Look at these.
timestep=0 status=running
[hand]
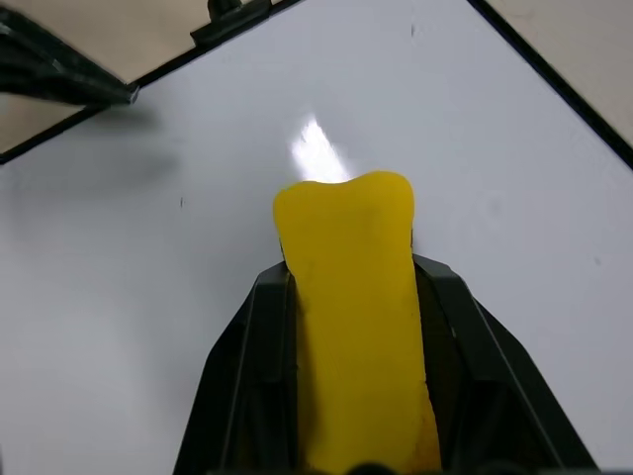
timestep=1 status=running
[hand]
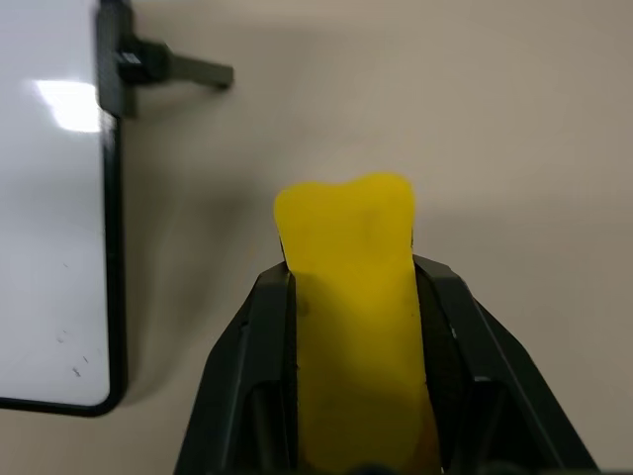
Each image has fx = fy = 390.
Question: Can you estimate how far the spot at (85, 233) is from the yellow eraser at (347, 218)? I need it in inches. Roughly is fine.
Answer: approx. 3 in

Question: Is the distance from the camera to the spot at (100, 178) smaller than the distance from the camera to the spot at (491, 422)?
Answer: no

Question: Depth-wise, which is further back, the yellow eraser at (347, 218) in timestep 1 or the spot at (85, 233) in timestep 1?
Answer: the spot at (85, 233) in timestep 1

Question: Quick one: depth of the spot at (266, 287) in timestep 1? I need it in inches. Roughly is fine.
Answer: approx. 3 in

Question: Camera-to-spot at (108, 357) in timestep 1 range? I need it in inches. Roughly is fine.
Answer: approx. 5 in

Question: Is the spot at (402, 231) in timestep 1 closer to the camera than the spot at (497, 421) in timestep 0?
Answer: no

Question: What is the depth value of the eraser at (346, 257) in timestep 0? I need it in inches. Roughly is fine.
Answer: approx. 3 in

